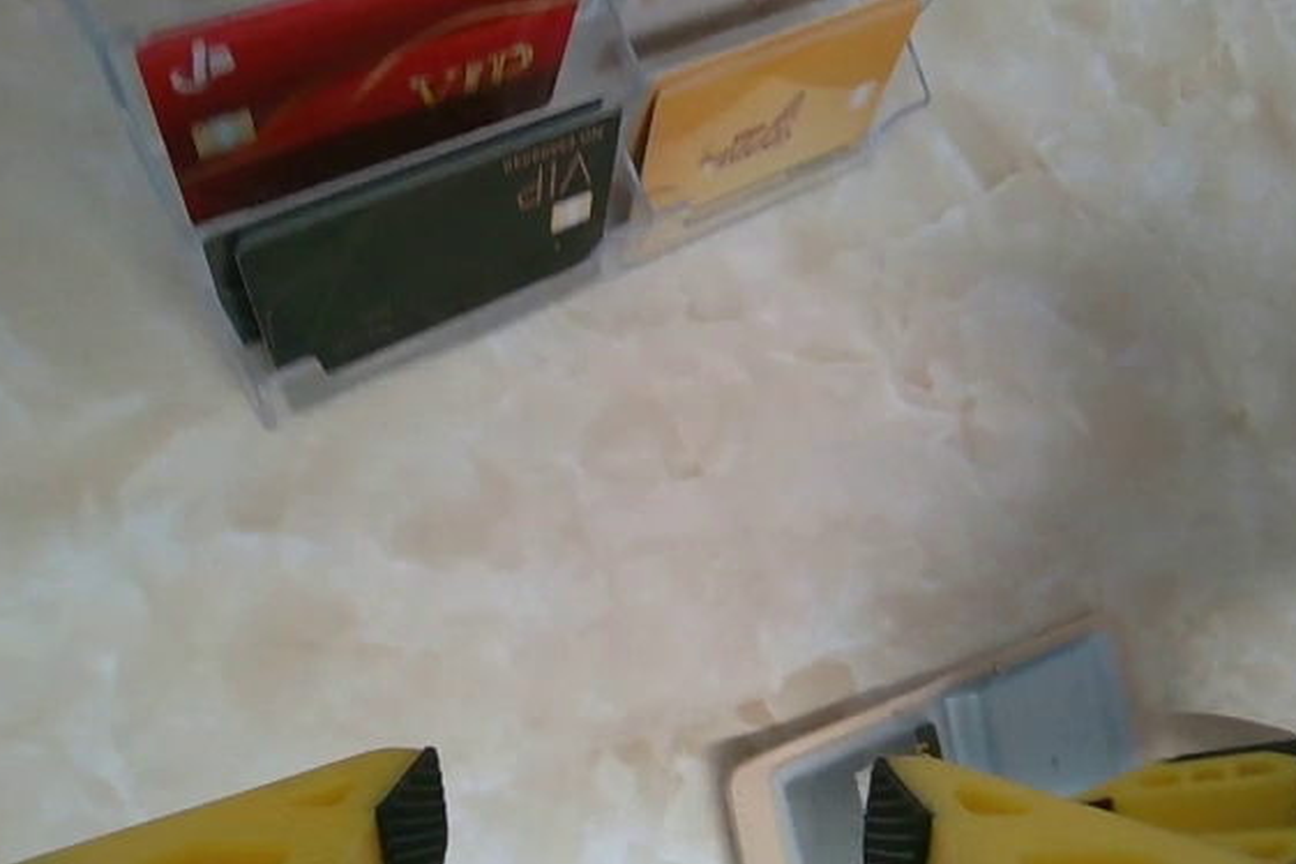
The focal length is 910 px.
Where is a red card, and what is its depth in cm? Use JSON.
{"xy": [287, 95], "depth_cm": 16.2}
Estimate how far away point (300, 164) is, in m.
0.18
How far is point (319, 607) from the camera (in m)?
0.21
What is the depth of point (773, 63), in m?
0.21
